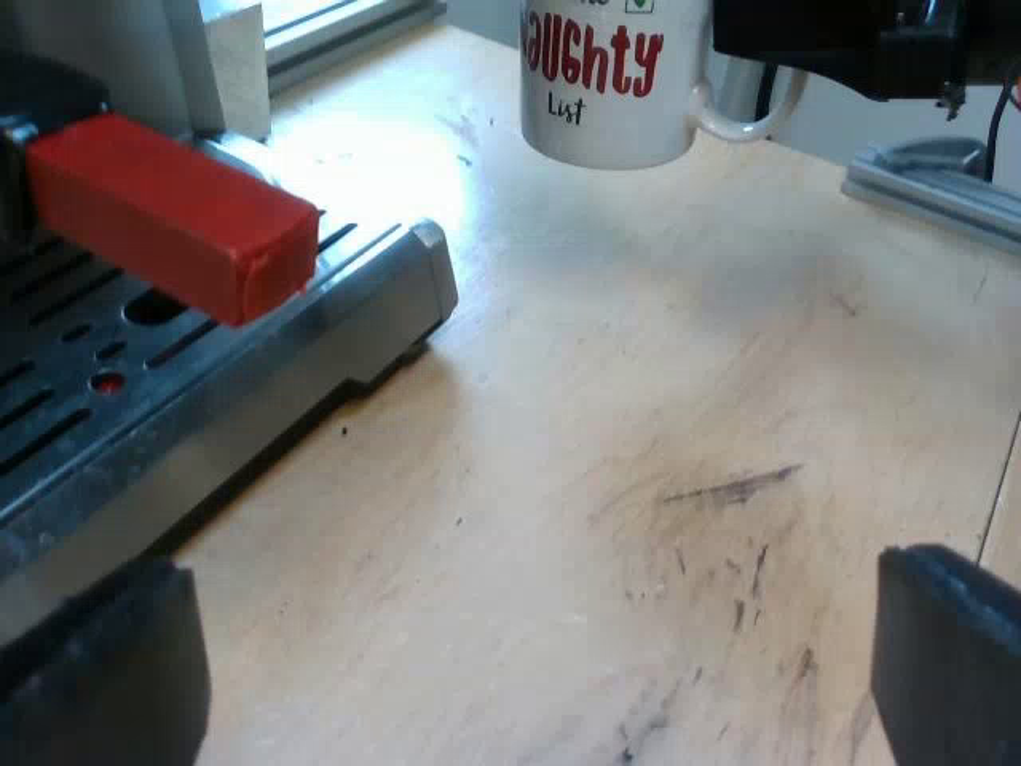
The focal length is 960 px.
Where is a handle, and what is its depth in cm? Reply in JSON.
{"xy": [168, 208], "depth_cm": 15.2}
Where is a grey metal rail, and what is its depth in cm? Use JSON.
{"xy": [934, 179], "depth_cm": 58.2}
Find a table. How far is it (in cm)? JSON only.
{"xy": [638, 399], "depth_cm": 43.1}
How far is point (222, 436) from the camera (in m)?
0.326
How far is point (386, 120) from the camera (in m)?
0.595
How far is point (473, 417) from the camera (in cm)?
40.9
